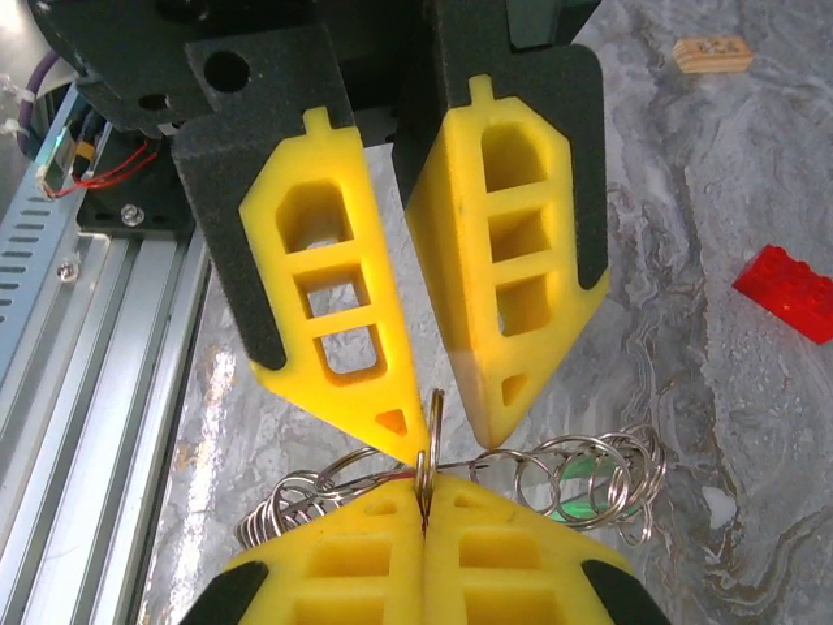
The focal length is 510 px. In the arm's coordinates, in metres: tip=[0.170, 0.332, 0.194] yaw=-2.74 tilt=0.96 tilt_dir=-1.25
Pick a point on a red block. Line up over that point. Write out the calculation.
Red block: pixel (782, 283)
Where the gripper would land: (383, 565)
Offset right in the picture ~ 0.248 m
Offset up in the picture ~ 0.157 m
Picture right, in the arm's axes = (cos(yaw), sin(yaw)) = (cos(-2.74), sin(-2.74)) = (-0.920, -0.391)
Picture up, in the arm's axes = (-sin(yaw), cos(yaw)) = (0.391, -0.920)
Move = offset right * picture right + offset up * picture up = 0.248 * (-0.920, -0.391) + 0.157 * (0.391, -0.920) = (-0.167, -0.241) m
Target = tip + move = (0.170, 0.332) + (-0.167, -0.241) = (0.003, 0.091) m
Length of the move = sqrt((-0.167)**2 + (-0.241)**2) = 0.293 m
Already lined up (within 0.02 m)? 0.293 >= 0.02, so no
